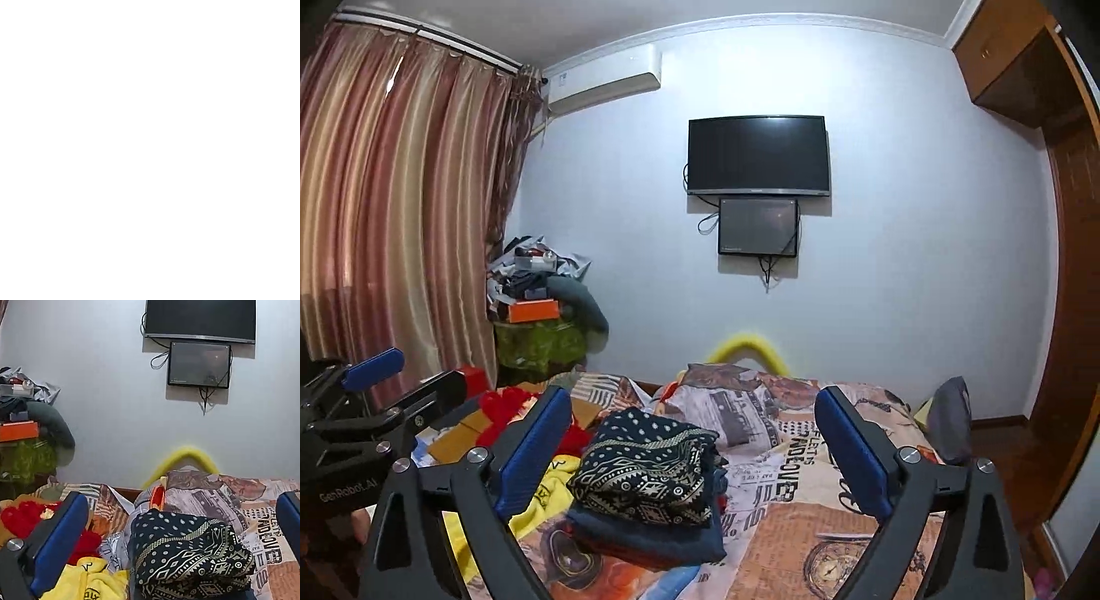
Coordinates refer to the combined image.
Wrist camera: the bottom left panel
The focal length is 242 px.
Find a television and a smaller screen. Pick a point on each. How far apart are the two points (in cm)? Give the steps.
Television: at (200, 310), depth ≈ 145.0 cm
Smaller screen: at (198, 370), depth ≈ 150.0 cm
Offset across the image ≈ 40.7 cm
Depth offset = 150.0 - 145.0 = 5.0 cm
Total distance = √(offset across the image² + depth offset²) = √(40.7² + 5.0²) = 41.0 cm
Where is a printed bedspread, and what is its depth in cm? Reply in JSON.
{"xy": [280, 599], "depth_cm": 36.6}
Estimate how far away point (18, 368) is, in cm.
151.9
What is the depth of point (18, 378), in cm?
139.3
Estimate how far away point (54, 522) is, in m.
0.089
